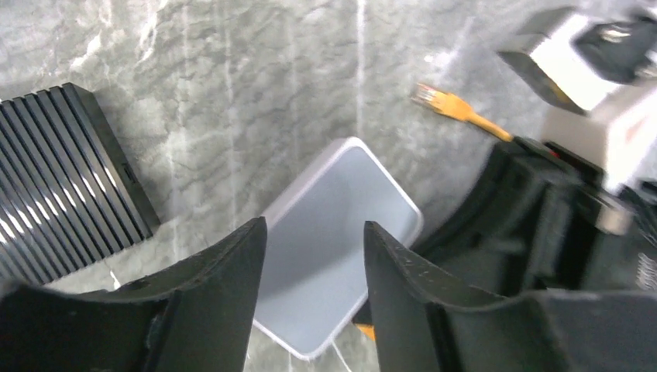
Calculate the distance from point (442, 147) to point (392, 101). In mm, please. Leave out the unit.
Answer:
49
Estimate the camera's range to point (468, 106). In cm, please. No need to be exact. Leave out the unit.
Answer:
22
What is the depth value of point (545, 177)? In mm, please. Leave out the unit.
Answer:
132
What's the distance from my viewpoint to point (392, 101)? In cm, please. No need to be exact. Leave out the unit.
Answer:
20
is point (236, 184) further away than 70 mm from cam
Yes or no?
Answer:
Yes
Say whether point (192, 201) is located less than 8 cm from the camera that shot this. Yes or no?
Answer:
No
